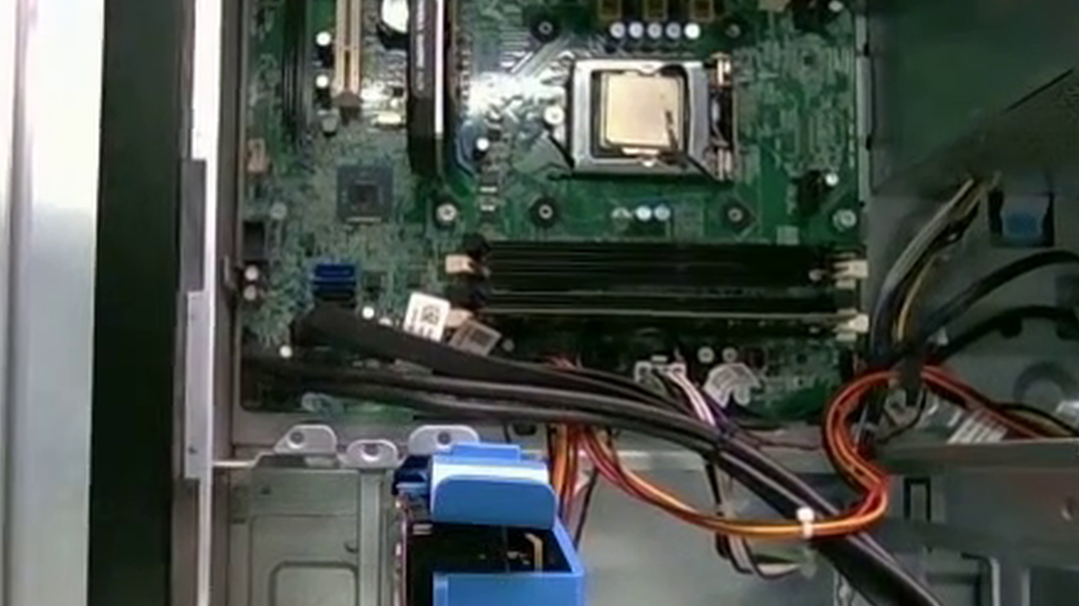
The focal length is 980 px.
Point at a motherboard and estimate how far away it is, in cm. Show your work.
Location: (553, 122)
Opposite edges: (246, 105), (860, 117)
Apparent size = √((860 - 246)² + (117 - 105)²) = 614 px
Physical size ≈ 24.6 cm
Depth = focal length × physical size / apparent size = 980 × 24.6 / 614 = 39.3 cm
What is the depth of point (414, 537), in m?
0.137
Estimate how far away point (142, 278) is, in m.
0.227
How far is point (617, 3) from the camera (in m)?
0.385
